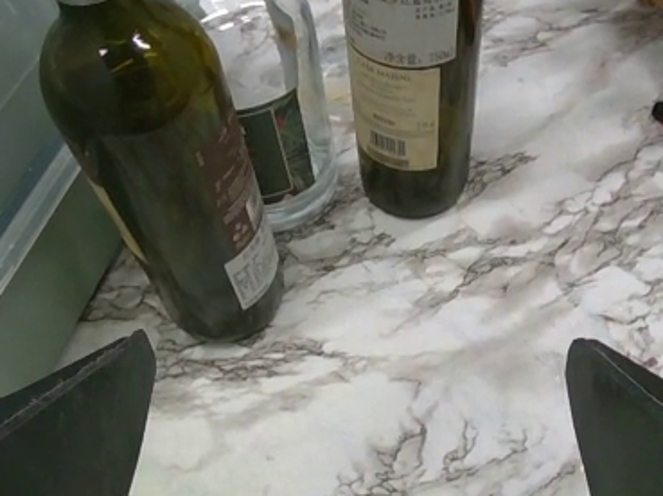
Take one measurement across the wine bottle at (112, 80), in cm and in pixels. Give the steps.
Physical size ~ 6.8 cm
Endpoints: (51, 111), (204, 34)
Apparent size = sqrt((204 - 51)**2 + (111 - 34)**2) = 171 px
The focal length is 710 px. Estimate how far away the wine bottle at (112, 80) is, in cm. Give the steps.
Depth = focal length * physical size / apparent size = 710 * 6.8 / 171 = 28.2 cm
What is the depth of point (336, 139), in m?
0.522
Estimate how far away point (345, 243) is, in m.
0.466
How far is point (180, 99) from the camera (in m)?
0.283
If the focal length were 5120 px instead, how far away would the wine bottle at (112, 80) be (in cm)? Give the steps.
Depth = focal length * physical size / apparent size = 5120 * 6.8 / 171 = 203.6 cm
